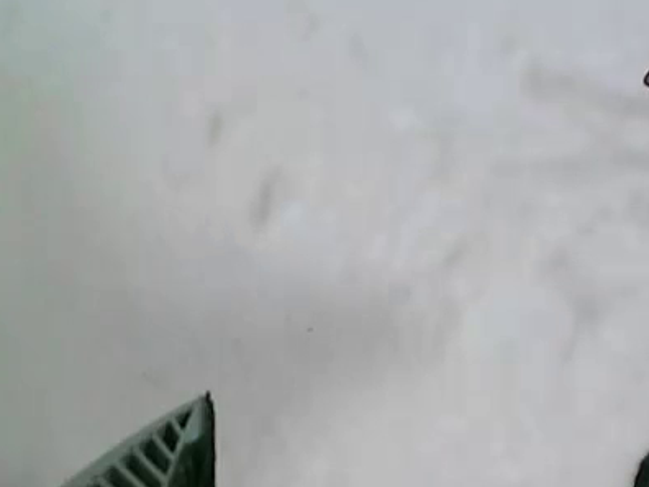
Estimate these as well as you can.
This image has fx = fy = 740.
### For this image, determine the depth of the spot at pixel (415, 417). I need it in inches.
6.6 inches from the camera.

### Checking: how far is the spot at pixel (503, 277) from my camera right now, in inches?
I'd say 7.0 inches.

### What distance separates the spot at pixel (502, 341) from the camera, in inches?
6.8 inches or so.

